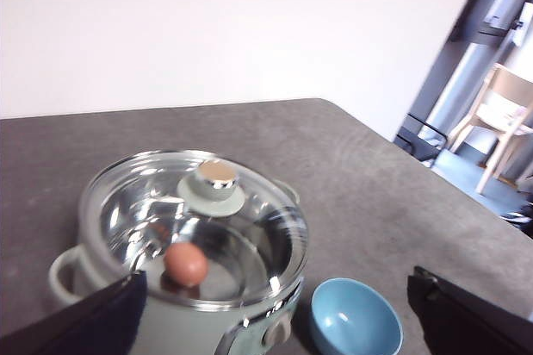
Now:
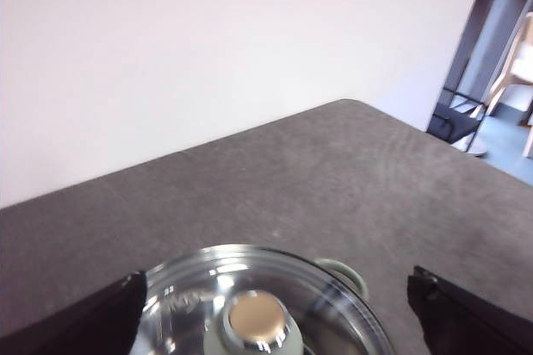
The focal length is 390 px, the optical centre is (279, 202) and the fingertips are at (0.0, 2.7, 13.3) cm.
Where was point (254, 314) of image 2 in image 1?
[216, 170]
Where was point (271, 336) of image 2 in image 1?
[224, 181]
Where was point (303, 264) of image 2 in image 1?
[257, 174]
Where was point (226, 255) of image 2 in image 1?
[201, 156]
